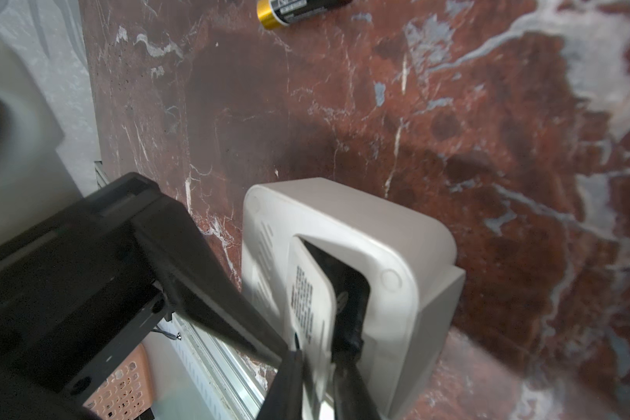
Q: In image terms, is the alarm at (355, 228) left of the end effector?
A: No
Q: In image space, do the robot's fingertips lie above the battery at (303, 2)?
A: No
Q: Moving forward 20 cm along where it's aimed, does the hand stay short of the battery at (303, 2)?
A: No
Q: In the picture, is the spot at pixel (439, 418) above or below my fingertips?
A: Below
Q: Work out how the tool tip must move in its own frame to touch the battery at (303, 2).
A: Left: 0.7 cm, up: 11.3 cm, forward: 7.4 cm
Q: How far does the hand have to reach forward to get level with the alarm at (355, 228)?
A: 1.0 cm
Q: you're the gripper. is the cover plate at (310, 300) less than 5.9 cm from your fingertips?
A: Yes
